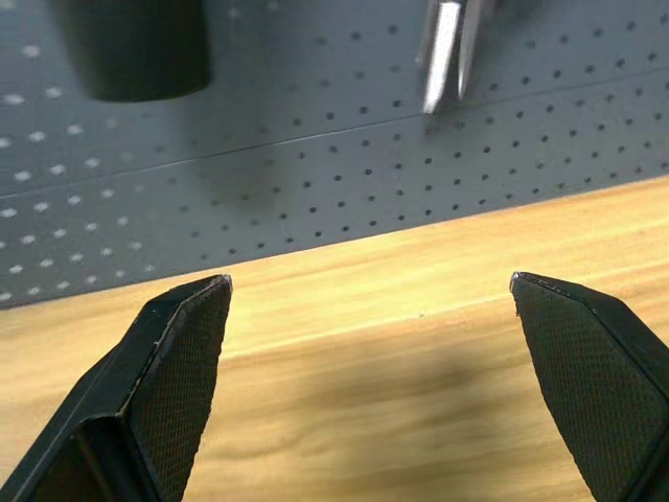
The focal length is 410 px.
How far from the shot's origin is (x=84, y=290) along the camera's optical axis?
36.9 centimetres

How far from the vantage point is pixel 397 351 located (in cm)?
27.6

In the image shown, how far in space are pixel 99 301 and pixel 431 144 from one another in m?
0.31

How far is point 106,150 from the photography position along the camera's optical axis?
295 mm

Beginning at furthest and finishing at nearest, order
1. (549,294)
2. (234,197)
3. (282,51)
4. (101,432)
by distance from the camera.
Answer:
(234,197) > (282,51) > (549,294) > (101,432)

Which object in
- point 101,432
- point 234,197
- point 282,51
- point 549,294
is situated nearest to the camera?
point 101,432

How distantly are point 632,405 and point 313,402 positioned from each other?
0.21 metres

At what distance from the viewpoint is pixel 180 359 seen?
7.3cm

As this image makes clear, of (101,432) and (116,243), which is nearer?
(101,432)

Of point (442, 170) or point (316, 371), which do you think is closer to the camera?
point (316, 371)

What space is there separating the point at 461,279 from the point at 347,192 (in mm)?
114

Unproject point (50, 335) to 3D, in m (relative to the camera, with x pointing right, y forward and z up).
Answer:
(-0.232, 0.337, -0.066)

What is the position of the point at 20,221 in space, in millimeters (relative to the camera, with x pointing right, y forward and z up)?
(-246, 322, 27)

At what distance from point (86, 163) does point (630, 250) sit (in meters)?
0.42

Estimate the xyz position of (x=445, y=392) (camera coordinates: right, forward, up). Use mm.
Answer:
(69, 250, -84)

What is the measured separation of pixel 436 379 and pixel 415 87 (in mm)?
201

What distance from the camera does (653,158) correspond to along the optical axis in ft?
1.17

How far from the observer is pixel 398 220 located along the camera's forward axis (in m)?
0.36

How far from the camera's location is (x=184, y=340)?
0.07m

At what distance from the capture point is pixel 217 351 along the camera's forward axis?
9.6cm

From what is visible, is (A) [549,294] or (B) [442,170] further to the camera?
(B) [442,170]

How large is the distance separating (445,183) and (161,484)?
319 mm

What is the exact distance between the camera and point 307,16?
10.01 inches
